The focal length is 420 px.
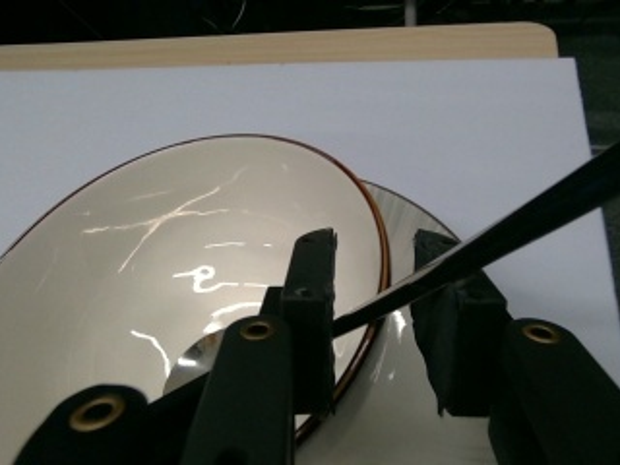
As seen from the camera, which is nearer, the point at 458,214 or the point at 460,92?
the point at 458,214

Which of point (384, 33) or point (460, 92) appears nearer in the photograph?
point (460, 92)

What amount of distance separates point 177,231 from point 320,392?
0.331 ft

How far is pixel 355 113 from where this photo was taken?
26.4 cm

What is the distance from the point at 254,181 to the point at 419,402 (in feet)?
0.309

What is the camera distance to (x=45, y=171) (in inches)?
11.44

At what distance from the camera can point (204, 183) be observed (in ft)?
0.494

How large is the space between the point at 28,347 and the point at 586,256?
0.204 m

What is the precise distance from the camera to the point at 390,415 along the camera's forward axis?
141 millimetres

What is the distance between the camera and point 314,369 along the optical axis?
2.89 inches

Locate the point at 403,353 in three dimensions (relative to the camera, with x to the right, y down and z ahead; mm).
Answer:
(34, 44, 150)

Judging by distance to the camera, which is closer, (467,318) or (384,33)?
(467,318)

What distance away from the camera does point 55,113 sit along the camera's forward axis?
0.341 meters

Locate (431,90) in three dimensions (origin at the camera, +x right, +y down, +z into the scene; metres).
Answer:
(0.078, -0.091, 0.265)

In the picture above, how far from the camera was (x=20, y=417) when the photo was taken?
4.49 inches

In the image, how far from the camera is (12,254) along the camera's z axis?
13.0 cm

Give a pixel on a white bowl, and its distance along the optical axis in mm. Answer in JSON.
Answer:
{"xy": [146, 291], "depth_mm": 159}

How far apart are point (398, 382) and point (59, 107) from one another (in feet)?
1.121
